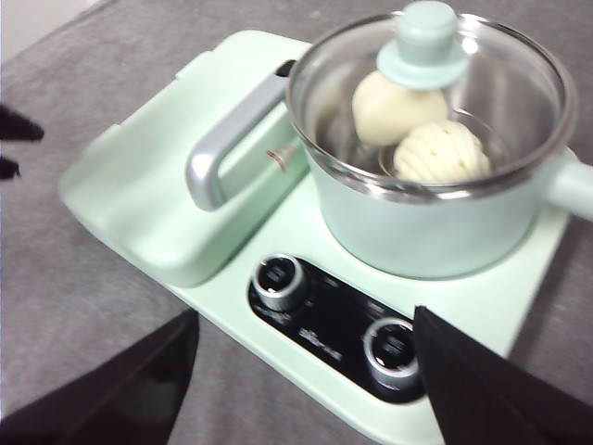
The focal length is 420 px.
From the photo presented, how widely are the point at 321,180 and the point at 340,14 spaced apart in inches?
16.94

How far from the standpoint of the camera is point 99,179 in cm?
33.7

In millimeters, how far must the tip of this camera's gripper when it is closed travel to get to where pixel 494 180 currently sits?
129

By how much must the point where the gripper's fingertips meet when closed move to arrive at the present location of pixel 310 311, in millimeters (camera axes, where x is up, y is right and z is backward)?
(-30, 4, -149)

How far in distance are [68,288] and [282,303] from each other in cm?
23.9

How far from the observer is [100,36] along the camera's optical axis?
0.685m

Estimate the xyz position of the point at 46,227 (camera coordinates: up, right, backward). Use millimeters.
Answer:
(-7, -271, -442)

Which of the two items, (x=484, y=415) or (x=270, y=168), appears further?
(x=270, y=168)

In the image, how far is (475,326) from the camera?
0.818 feet

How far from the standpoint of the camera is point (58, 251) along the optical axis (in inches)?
16.50

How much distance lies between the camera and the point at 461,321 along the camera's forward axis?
0.253 m

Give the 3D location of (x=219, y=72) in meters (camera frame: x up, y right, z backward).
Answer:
(0.141, -0.080, -0.397)

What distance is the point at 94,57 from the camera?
0.649m

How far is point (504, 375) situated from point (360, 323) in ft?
0.601

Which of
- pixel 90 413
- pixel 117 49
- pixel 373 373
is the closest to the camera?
pixel 90 413

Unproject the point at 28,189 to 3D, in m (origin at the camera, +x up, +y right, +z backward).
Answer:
(0.036, -0.319, -0.486)

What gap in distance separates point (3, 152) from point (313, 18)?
0.454 meters

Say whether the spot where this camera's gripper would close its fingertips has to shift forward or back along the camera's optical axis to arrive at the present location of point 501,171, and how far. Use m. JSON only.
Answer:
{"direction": "forward", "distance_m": 0.078}

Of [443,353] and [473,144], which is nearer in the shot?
[443,353]

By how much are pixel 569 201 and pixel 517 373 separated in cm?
18.2

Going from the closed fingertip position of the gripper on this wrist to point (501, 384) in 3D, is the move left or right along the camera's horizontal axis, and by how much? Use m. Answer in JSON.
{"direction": "right", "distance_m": 0.036}

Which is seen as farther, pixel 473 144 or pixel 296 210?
pixel 296 210

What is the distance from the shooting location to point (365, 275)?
0.927 ft

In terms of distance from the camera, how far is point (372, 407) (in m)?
0.233

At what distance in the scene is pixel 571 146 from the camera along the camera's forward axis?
0.387 m

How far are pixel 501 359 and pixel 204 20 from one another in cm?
69.0

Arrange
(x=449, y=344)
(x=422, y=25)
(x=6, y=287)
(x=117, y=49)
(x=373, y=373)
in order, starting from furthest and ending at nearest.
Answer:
(x=117, y=49)
(x=6, y=287)
(x=373, y=373)
(x=422, y=25)
(x=449, y=344)
